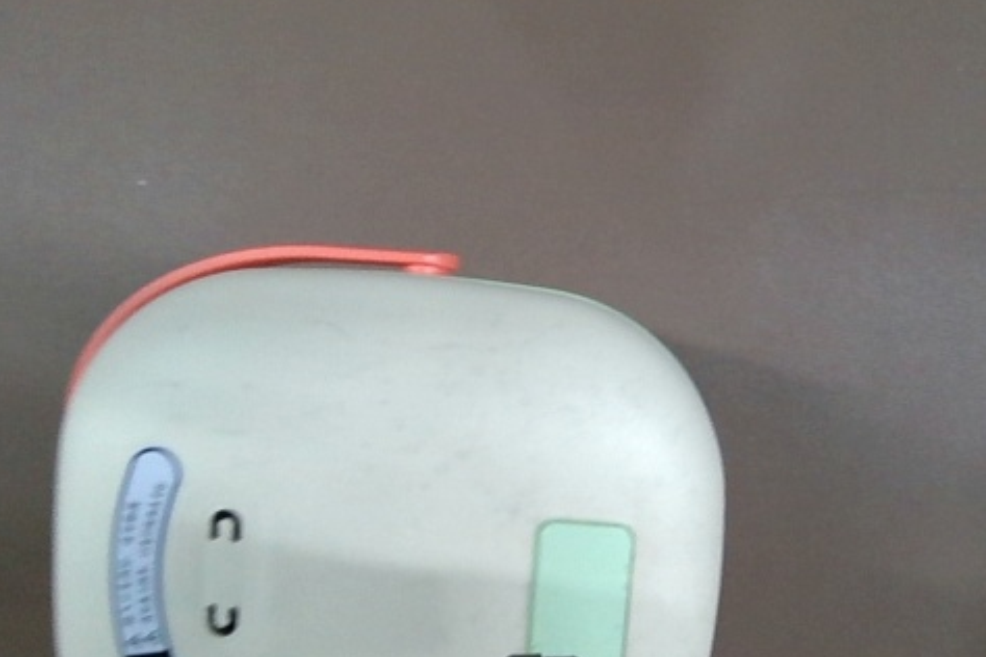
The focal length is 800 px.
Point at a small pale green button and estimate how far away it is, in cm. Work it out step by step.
Location: (583, 558)
Edge pixels: (531, 599), (626, 607)
Size in pixels = √((626 - 531)² + (607 - 599)²) = 95 px
Actual size ≈ 2.5 cm
Depth = focal length · actual size / size in pixels = 800 · 2.5 / 95 = 21.1 cm
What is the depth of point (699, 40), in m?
0.377
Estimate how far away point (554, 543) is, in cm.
21.0
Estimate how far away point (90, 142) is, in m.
0.384
